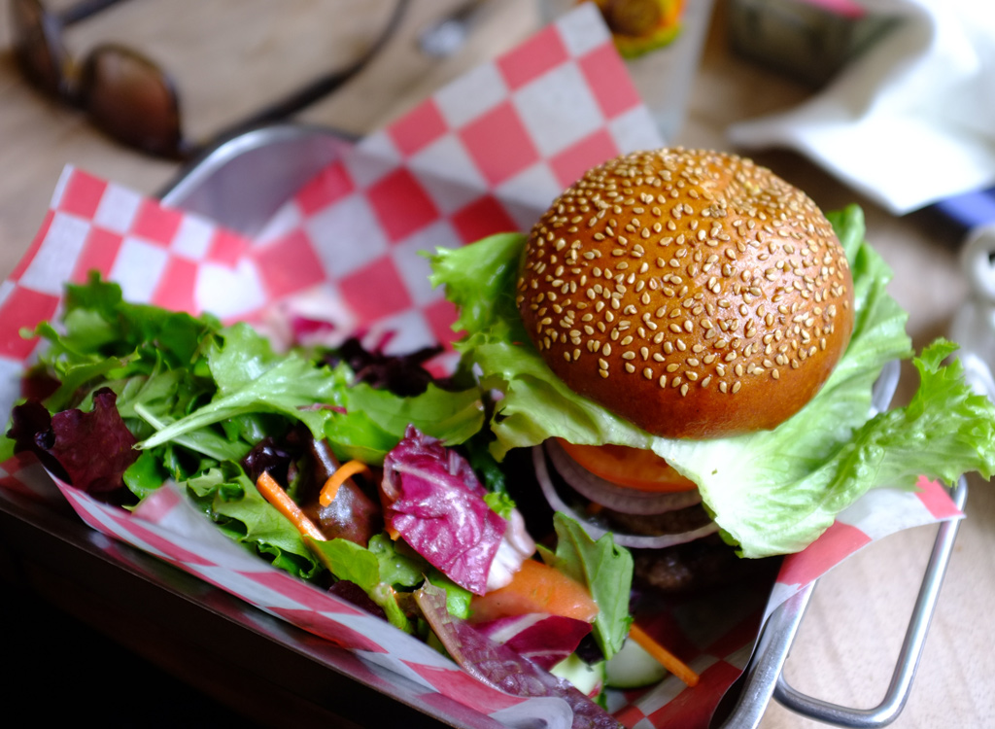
> Seen from the camera, which is farther off, the cucumber slice located at (633, 667) or the sunglasses lens located at (131, 100)? Answer in a sentence.
Of the cucumber slice located at (633, 667) and the sunglasses lens located at (131, 100), the more distant from the viewpoint is the sunglasses lens.
> Judging from the image, how far is the toasted bun located at (688, 293) from the shredded carrot located at (663, 655)? Reply in plain English.
Straight-line distance, the toasted bun located at (688, 293) to the shredded carrot located at (663, 655): 11.4 cm.
> I want to know how far the shredded carrot located at (663, 655) is from the camera. Answer in a sentence.
Along the camera's viewing axis, the shredded carrot located at (663, 655) is 33.4 cm out.
> What's the distance to the toasted bun located at (688, 293) from the camera position? Answer in a sentence.
The range from the camera to the toasted bun located at (688, 293) is 30.4 cm.
> From the camera, how far is the spot at pixel (305, 208)? Answer in a sentence.
Looking through the camera, the spot at pixel (305, 208) is about 47.4 cm away.
> please estimate depth for the red onion slice located at (600, 530)
Answer in a sentence.
The estimated depth of the red onion slice located at (600, 530) from the camera is 35.9 cm.
